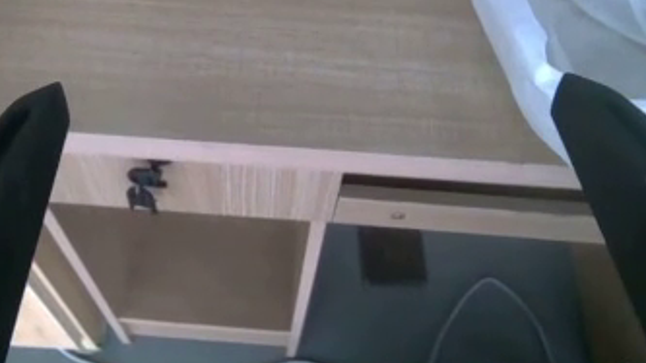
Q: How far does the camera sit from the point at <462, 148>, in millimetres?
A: Roughly 437 millimetres from the viewpoint.
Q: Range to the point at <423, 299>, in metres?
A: The point at <423, 299> sits about 1.089 metres away.
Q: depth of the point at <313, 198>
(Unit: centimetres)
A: 51.2 centimetres, roughly.
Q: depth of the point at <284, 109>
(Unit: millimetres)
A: Somewhere near 434 millimetres.
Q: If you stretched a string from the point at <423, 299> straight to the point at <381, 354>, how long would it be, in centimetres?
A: 11.7 centimetres or so.
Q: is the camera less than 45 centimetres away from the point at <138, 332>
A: No
